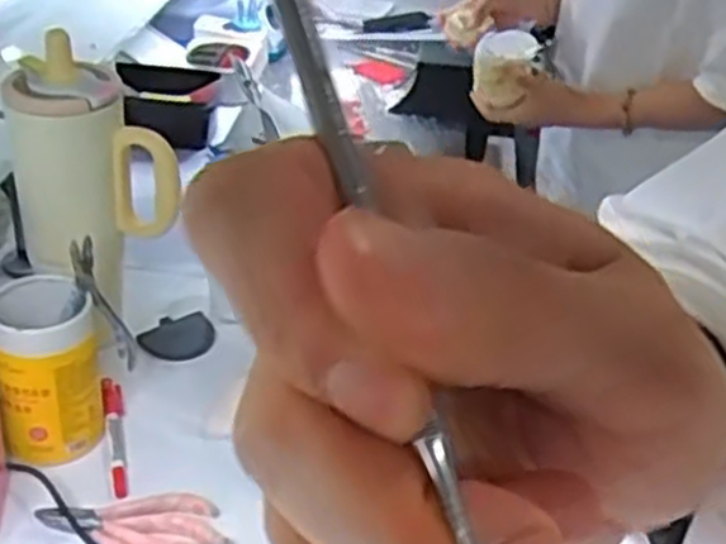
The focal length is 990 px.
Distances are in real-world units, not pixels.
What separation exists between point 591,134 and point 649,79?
0.286 ft

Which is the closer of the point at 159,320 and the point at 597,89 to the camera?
the point at 159,320

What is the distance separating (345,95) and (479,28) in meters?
0.283

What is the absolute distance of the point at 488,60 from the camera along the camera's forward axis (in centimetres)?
113.7

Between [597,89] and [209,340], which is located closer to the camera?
[209,340]

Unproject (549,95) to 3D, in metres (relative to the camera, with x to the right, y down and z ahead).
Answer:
(0.214, -0.204, 1.144)

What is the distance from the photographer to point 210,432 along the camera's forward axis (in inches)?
32.66

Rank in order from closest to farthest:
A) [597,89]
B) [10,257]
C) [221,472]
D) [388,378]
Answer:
[388,378]
[221,472]
[10,257]
[597,89]

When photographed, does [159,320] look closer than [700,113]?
Yes

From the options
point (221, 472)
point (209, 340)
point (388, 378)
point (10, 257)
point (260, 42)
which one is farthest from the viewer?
point (260, 42)

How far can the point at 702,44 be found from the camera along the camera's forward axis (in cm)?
106.6

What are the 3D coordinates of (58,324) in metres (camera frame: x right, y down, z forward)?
(-0.237, 0.041, 0.757)

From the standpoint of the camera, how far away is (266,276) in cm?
13.0

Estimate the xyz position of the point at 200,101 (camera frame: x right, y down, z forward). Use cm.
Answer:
(-21.5, -22.5, 128.8)

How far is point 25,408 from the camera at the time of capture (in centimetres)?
75.4

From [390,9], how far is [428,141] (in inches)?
18.48

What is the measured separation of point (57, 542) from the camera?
0.722 metres

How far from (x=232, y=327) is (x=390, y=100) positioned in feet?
1.922

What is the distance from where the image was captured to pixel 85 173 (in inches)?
31.57

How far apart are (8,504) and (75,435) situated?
0.234ft

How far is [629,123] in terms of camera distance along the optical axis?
112.5 centimetres

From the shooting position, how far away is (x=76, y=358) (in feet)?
2.457

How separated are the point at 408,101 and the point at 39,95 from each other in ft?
2.305
